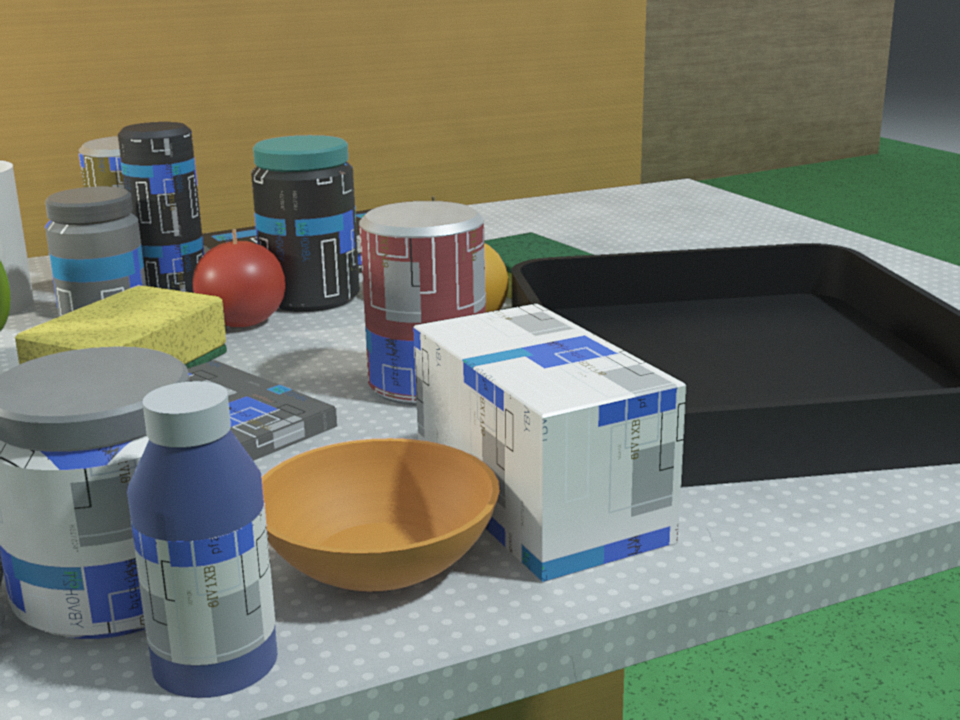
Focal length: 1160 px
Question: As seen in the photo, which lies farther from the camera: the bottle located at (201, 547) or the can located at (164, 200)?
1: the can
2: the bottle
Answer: 1

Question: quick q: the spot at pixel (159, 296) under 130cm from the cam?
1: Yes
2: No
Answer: 1

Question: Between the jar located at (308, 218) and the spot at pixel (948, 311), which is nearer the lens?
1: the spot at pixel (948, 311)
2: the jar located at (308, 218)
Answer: 1

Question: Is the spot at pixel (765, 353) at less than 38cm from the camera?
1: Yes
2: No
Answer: 2

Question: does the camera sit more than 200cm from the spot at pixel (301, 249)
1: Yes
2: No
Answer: 2

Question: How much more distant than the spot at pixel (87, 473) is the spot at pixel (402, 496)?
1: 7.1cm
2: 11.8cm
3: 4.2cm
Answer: 2

